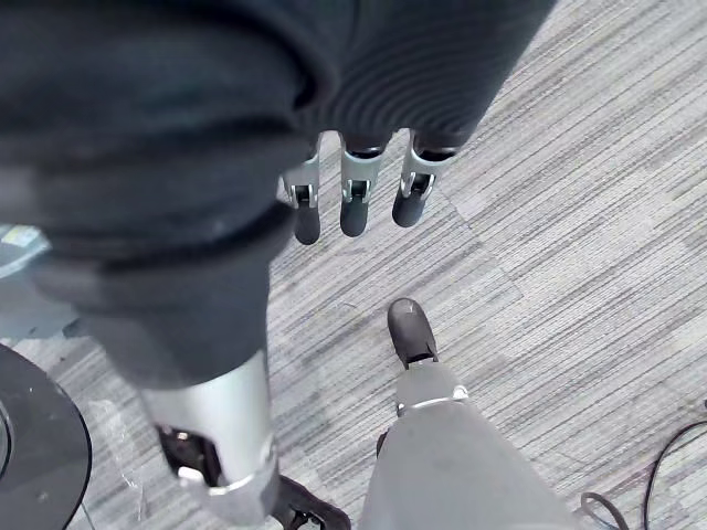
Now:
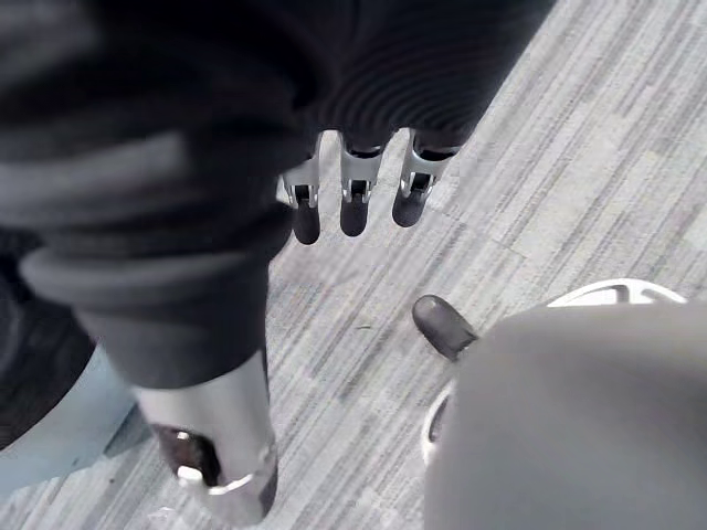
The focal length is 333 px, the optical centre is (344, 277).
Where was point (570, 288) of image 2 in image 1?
[549, 340]
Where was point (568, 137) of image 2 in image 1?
[612, 196]
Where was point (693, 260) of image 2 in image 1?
[671, 355]
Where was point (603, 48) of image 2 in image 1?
[684, 121]
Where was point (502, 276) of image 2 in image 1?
[494, 305]
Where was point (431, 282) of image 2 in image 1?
[428, 285]
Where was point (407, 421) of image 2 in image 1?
[356, 402]
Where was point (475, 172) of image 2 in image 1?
[511, 196]
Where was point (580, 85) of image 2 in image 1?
[646, 149]
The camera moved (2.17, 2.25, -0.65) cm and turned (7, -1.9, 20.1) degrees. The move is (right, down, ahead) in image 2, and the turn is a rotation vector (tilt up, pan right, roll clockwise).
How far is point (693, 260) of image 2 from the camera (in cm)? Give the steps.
Same point in image 1: (671, 355)
Lens distortion: small
Corrected for the turn = (671, 355) rotated by (-7, 1.9, -20.1) degrees = (713, 275)
Parallax in x = 713 - 693 = 20 px
Pixels from centre = 713 - 344 = 369 px
Depth = (focal length · move right - pixels from centre · move ahead) / parallax = (333 · 2.17 - 369 · (-0.65)) / 20 = (722.61 - (-239.85)) / 20 = 962.46 / 20 = 48.1 cm
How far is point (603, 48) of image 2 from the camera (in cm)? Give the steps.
Same point in image 1: (684, 121)
Lens distortion: too large to triangulate
Depth ≈ 56.4 cm
